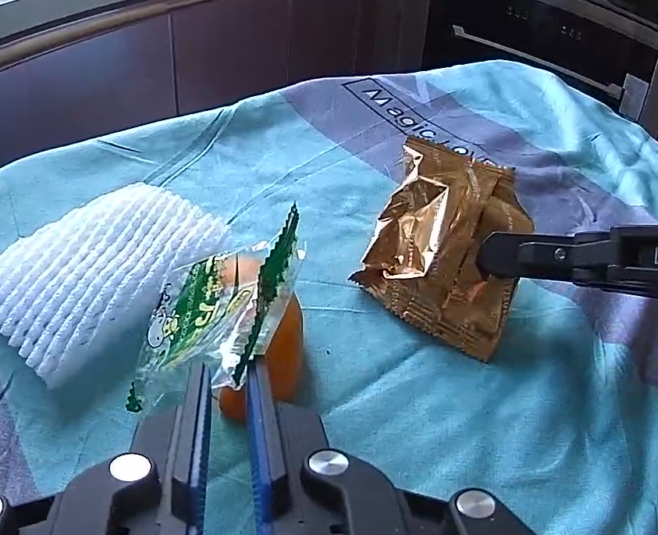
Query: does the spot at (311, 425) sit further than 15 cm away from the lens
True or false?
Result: False
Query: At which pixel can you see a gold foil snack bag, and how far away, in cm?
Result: (442, 250), 21.1 cm
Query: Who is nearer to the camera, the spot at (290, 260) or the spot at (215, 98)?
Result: The spot at (290, 260)
